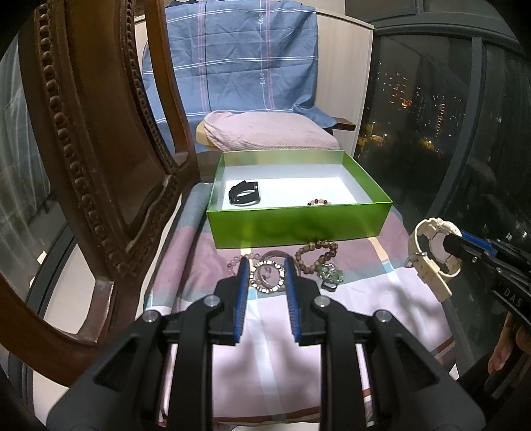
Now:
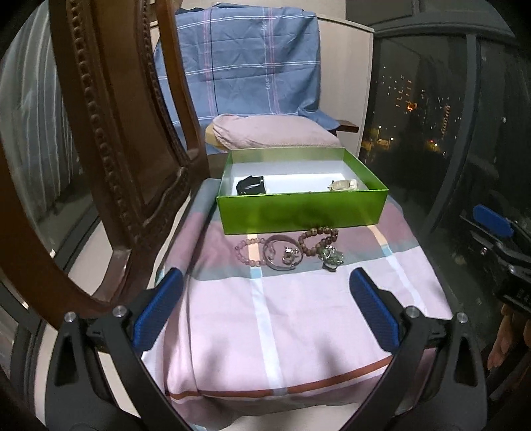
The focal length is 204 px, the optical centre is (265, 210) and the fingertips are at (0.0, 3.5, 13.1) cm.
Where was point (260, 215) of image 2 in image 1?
[254, 228]
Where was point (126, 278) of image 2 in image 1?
[111, 313]
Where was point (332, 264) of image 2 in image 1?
[332, 283]
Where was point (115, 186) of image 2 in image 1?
[90, 212]
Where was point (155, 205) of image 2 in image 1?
[139, 224]
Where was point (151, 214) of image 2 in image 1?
[135, 236]
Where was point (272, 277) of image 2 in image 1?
[268, 298]
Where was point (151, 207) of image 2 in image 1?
[134, 227]
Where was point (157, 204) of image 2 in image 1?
[141, 222]
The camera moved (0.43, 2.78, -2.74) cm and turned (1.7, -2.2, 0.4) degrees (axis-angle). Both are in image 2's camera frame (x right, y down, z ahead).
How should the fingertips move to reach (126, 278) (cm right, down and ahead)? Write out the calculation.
In image 1: (111, 313)
Lens distortion: too large to triangulate
Depth ≈ 14.5 cm
Right of the camera ≈ -12.6 cm
Down from the camera ≈ 6.1 cm
From the fingertips = (right, down, depth) − fingertips = (-12.6, 6.1, 14.5) − (0.0, 3.5, 13.1) = (-12.6, 2.6, 1.4) cm
Between the fingers? no
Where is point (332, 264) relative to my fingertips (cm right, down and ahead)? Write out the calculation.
In image 1: (332, 283)
Lens distortion: too large to triangulate
Depth ≈ 26.7 cm
Right of the camera ≈ 9.4 cm
Down from the camera ≈ 7.6 cm
From the fingertips = (right, down, depth) − fingertips = (9.4, 7.6, 26.7) − (0.0, 3.5, 13.1) = (9.4, 4.1, 13.6) cm
Between the fingers? no
